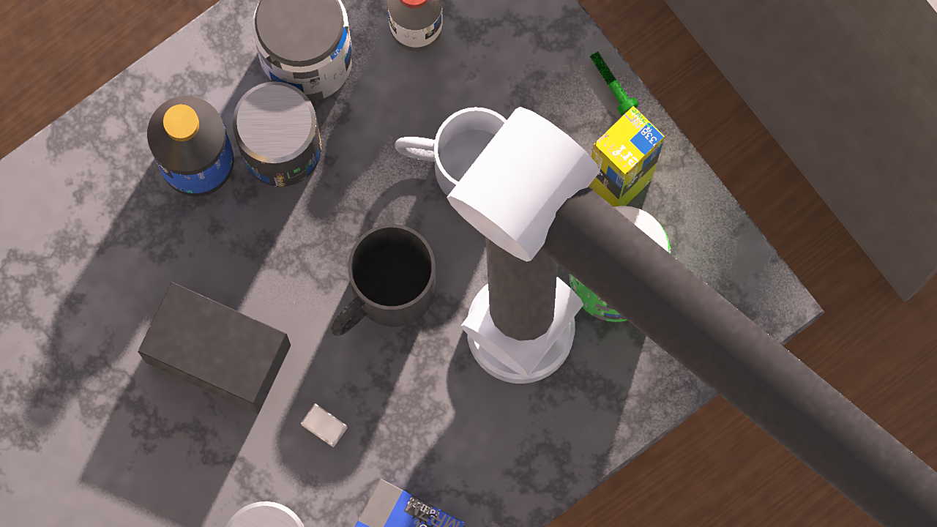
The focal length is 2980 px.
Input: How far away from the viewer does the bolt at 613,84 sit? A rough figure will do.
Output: Approx. 2.7 m.
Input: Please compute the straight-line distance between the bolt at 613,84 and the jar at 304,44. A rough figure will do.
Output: Approx. 0.3 m.
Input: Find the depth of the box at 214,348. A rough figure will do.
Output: Approx. 2.6 m.
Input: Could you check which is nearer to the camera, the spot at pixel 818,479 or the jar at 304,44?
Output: The jar at 304,44.
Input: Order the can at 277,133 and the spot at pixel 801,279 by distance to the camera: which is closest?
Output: The can at 277,133.
